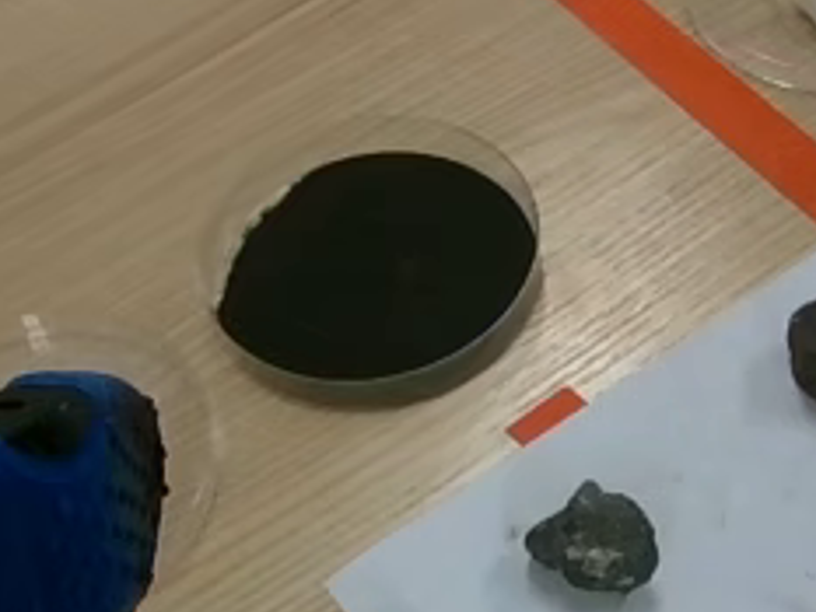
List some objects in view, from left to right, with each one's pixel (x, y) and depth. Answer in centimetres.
petri dish with black powder: [386, 260], 36.2 cm
dark rock: [600, 540], 30.0 cm

